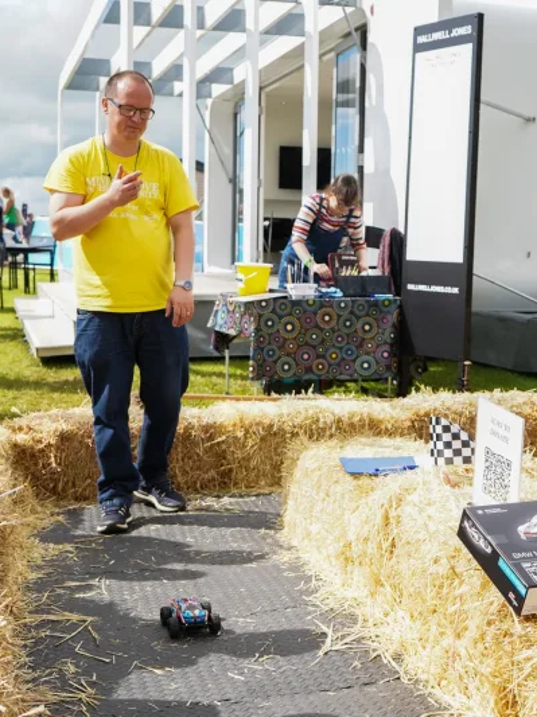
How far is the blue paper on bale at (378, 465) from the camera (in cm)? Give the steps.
Edge pixels: (342, 467), (418, 465)
Physical span: about 29.1 cm
Apparent span = sqrt((418 - 342)^2 + (467 - 465)^2) = 76 px
Focal length: about 950 px
Depth = focal length * physical span / apparent span = 950 * 29.1 / 76 = 363.8 cm
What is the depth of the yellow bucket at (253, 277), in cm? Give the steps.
Edge pixels: (236, 275), (270, 275)
Physical span: about 23.7 cm
Apparent span = 270 - 236 = 34 px
Depth = focal length * physical span / apparent span = 950 * 23.7 / 34 = 662.2 cm
